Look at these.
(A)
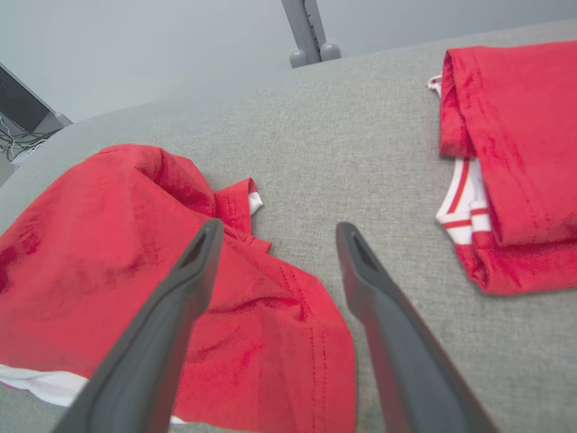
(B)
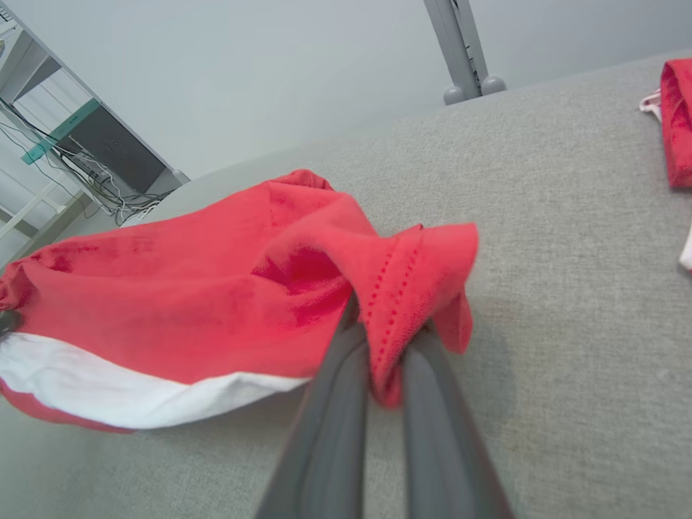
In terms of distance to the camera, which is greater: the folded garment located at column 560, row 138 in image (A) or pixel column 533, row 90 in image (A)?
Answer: pixel column 533, row 90 in image (A)
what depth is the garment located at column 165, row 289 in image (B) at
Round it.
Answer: 19 cm
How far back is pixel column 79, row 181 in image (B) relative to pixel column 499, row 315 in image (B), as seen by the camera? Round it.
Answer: 187 cm
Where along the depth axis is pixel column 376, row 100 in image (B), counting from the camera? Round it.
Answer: 73 cm
